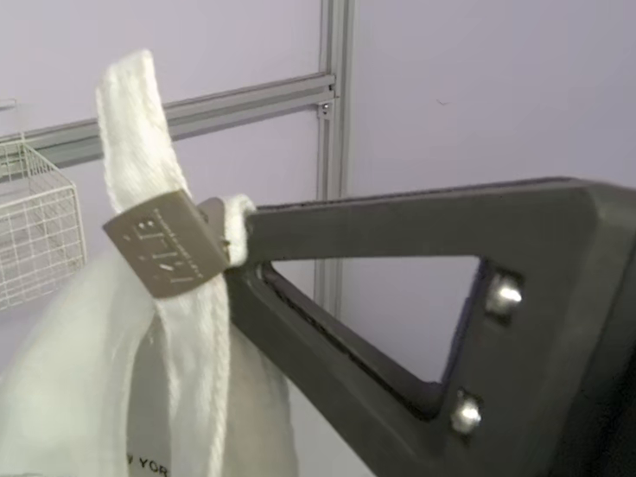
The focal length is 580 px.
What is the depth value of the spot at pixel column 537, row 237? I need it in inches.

4.1 in.

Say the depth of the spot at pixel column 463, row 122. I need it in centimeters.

72.5 cm.

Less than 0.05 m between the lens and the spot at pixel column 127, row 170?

No.

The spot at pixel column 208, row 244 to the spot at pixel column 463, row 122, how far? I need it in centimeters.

65.1 cm.

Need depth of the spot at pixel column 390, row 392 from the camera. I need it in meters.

0.137 m.

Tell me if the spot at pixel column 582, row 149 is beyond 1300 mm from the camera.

No.

